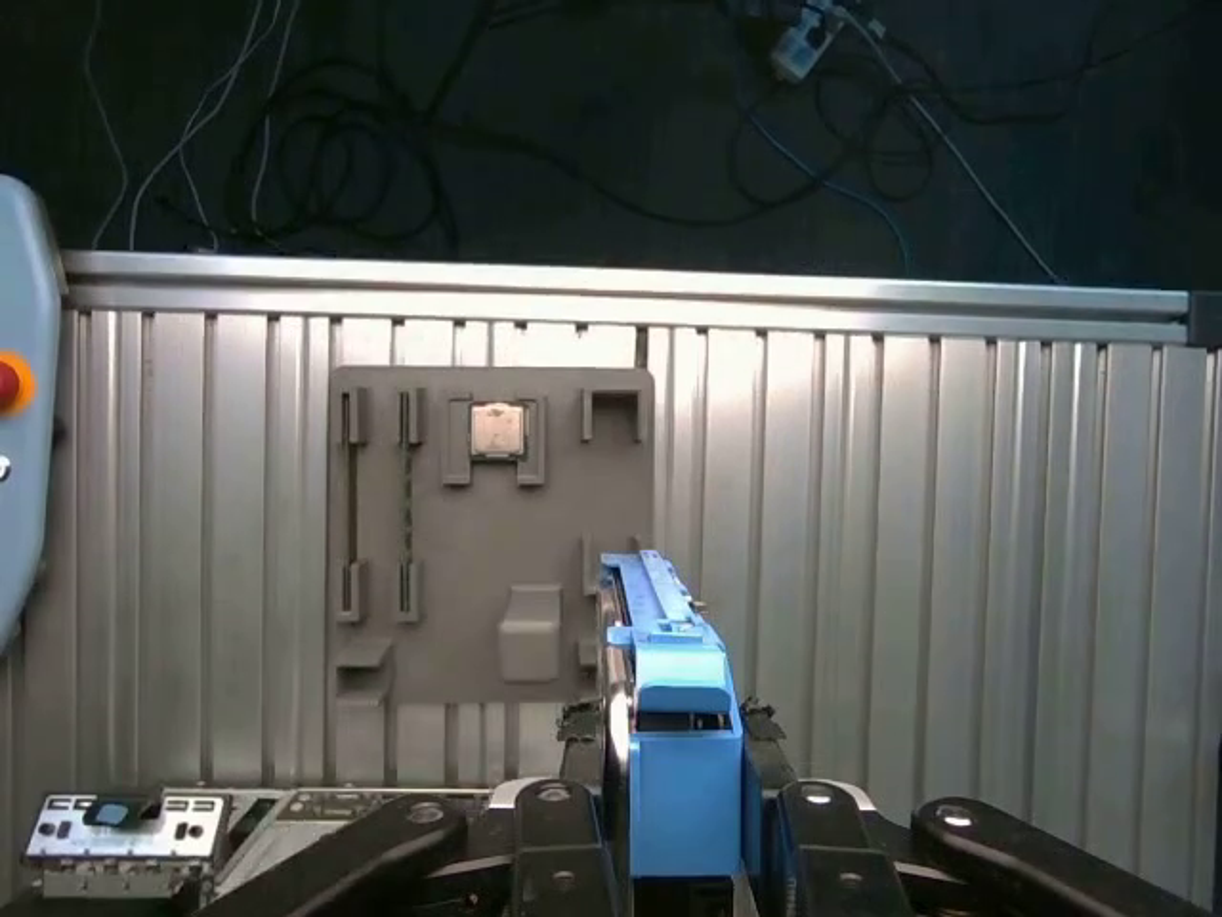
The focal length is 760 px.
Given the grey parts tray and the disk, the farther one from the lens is the grey parts tray.
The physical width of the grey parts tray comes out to 20.5 cm.
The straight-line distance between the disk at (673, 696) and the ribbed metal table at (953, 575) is 44.2 cm.
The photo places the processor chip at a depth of 47.6 cm.
